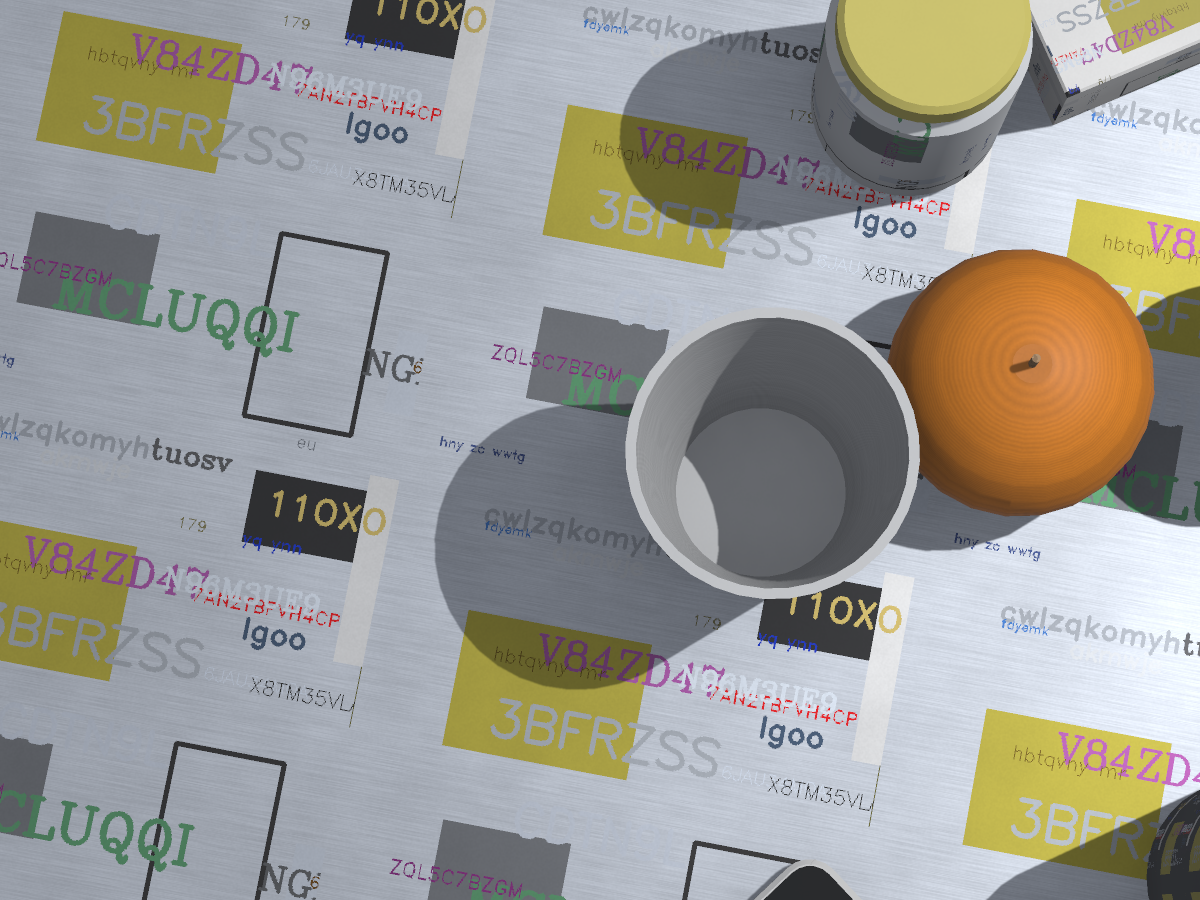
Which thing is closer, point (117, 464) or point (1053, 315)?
point (1053, 315)

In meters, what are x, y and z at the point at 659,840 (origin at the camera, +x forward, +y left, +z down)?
(1.112, -0.018, 0.119)

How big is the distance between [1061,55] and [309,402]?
0.26m

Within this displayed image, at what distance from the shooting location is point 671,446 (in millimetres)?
1097

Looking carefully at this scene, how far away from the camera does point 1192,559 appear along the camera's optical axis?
1.12m

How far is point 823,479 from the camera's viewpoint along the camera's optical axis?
1123 millimetres

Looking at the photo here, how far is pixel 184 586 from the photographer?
1.12m

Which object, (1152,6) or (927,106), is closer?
(927,106)

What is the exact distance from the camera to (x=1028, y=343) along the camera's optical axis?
41.61 inches

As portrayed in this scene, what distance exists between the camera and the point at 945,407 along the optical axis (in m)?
1.06

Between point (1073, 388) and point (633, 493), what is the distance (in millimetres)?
135

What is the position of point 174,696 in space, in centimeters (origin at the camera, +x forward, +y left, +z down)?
(111.9, 13.1, 7.6)

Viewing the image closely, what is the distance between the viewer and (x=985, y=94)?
102.9 centimetres

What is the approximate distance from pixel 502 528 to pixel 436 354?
0.192ft

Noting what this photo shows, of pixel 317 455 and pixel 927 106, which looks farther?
pixel 317 455

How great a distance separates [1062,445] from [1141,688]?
10.0 cm

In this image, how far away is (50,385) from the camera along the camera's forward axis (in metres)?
1.13

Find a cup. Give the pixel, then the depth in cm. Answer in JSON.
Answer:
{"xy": [772, 453], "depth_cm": 112.4}
